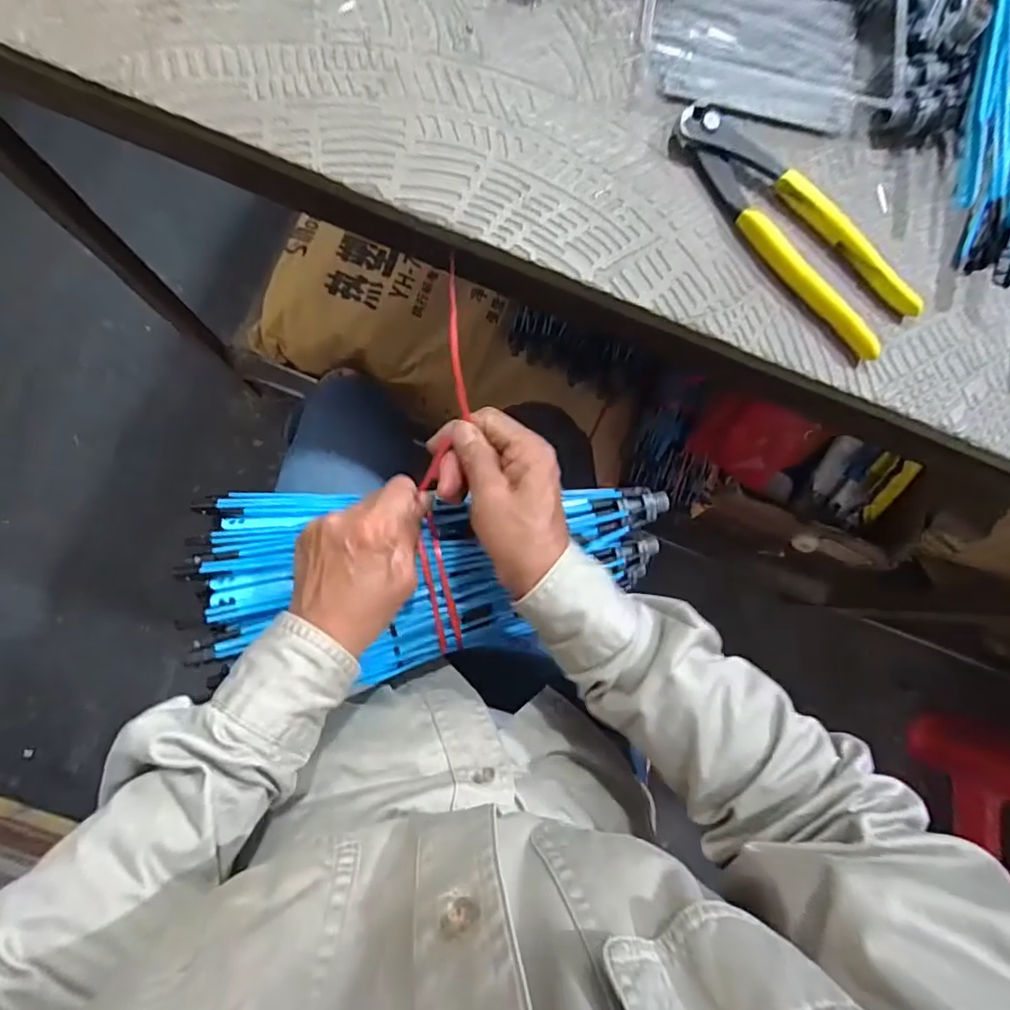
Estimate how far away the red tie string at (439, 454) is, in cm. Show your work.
Edges: (451, 254), (439, 642)
Physical size parallel to the image plane ≈ 24.4 cm
Apparent size = √((451 − 439)² + (642 − 254)²) = 388 px
Focal length ≈ 560 px
Distance from the camera = focal length × physical size ÷ apparent size = 560 × 24.4 ÷ 388 = 35.2 cm
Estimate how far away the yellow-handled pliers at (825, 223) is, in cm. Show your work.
Edges: (695, 104), (902, 318)
Physical size parallel to the image plane ≈ 16.3 cm
Apparent size = √((902 − 695)² + (318 − 104)²) = 298 px
Distance from the camera = focal length × physical size ÷ apparent size = 560 × 16.3 ÷ 298 = 30.6 cm
